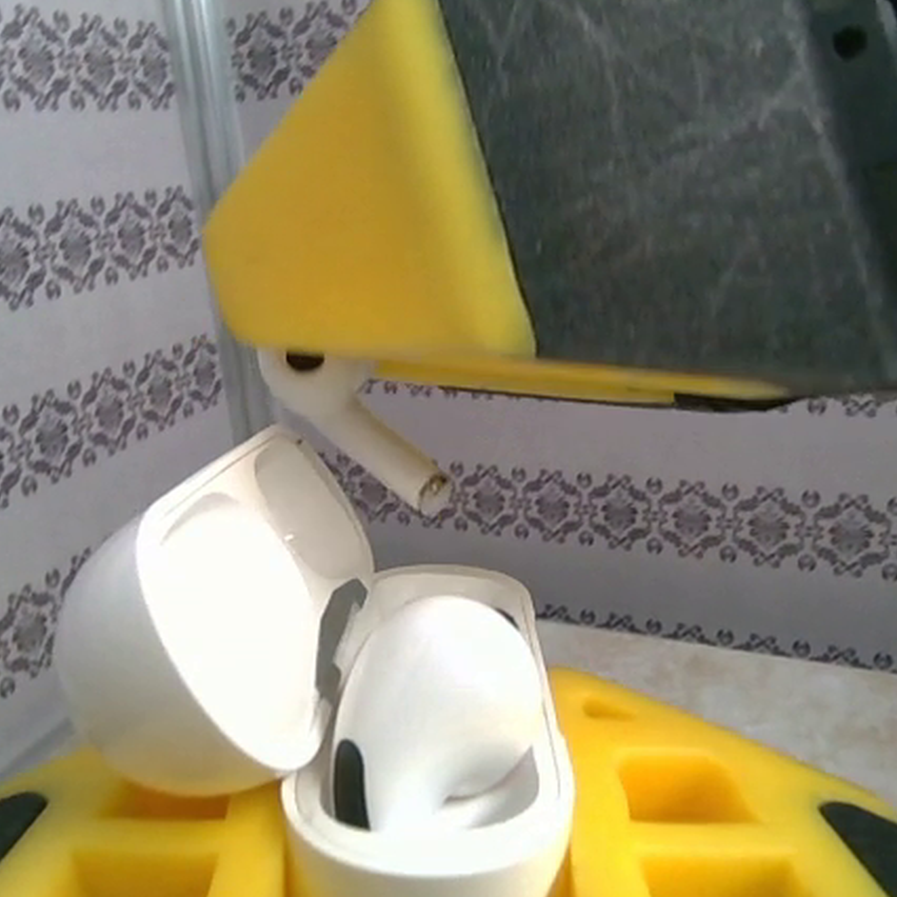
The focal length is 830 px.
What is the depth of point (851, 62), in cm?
7.7
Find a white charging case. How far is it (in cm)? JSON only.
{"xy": [436, 824], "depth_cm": 5.7}
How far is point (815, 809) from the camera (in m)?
0.060
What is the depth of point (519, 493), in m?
0.743
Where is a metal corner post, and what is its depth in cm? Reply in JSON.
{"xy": [194, 150], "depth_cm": 73.7}
